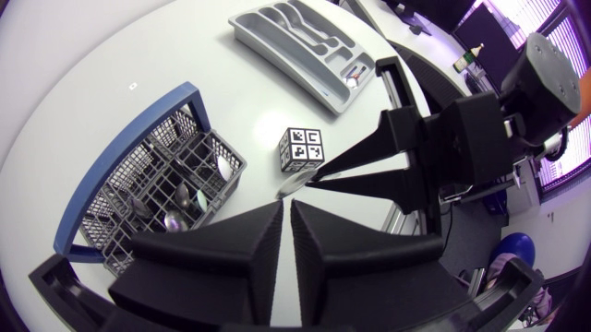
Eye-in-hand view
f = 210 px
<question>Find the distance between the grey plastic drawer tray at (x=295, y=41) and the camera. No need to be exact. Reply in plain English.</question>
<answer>Its depth is about 46 cm.</answer>
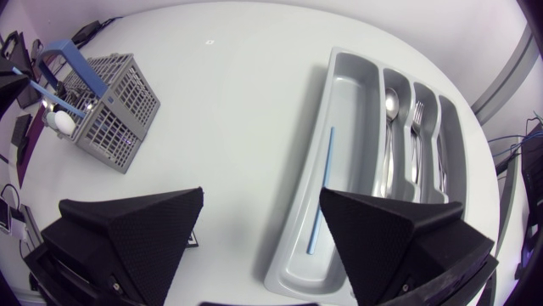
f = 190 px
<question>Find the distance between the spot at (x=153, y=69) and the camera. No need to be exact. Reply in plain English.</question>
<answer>Its depth is about 36 cm.</answer>
